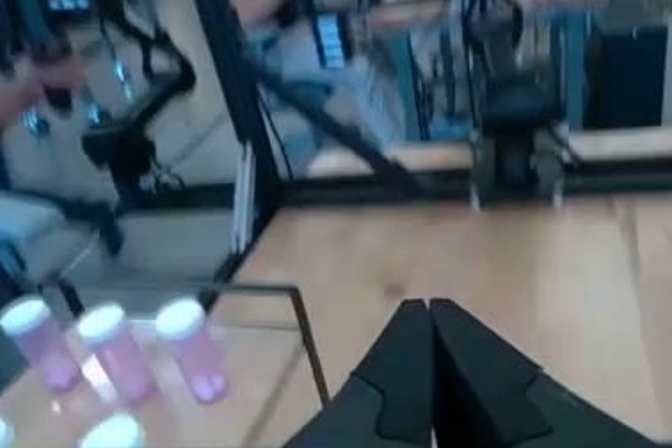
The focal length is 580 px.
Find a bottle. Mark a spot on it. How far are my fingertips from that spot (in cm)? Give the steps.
Where the fingertips would meet: at (436, 325), depth: about 10.9 cm
Bottle: at (180, 320), depth: about 33.1 cm
Ahead = object depth - fingertip depth = 33.1 - 10.9 = 22.2 cm
Right of the fingertips: about -12.6 cm
Down from the fingertips: about 3.5 cm
Straight-line distance = sqrt(ahead^2 + right^2 + down^2) = sqrt(22.2^2 + (-12.6)^2 + 3.5^2) = 25.8 cm
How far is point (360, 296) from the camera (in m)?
0.66
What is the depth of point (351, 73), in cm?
217.0
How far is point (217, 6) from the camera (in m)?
0.71
